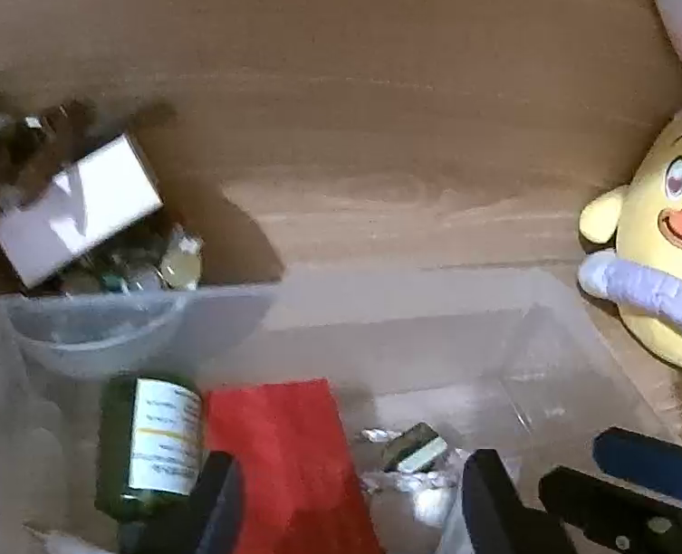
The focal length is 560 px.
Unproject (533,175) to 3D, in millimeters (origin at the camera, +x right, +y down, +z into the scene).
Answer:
(133, -73, 367)

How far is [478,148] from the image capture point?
343 mm

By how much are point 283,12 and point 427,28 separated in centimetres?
8.1

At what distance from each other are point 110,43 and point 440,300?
0.675 feet

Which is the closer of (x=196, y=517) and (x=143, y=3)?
(x=196, y=517)

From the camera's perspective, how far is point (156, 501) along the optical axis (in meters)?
0.175

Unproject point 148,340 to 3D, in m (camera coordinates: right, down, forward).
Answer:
(-0.081, 0.026, 0.222)

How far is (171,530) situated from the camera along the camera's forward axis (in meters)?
0.089

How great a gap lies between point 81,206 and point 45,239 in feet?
0.071

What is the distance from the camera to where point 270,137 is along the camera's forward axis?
30.2cm

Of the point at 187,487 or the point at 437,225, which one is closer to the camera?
the point at 187,487

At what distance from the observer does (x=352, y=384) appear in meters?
0.275

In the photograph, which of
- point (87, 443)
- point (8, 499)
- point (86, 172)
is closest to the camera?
point (8, 499)

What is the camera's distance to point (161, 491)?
17.7 cm

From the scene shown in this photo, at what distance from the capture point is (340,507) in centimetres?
19.1

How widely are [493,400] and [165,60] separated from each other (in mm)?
251

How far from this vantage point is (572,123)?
13.75 inches

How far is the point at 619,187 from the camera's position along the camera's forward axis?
0.387 metres

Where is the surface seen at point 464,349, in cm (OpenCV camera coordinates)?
(6.4, 3.7, 28.2)

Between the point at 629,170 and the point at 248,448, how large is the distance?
1.156ft

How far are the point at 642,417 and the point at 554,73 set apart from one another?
0.736 ft

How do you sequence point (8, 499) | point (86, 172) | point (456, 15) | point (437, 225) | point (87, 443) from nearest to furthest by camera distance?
point (8, 499), point (86, 172), point (87, 443), point (456, 15), point (437, 225)
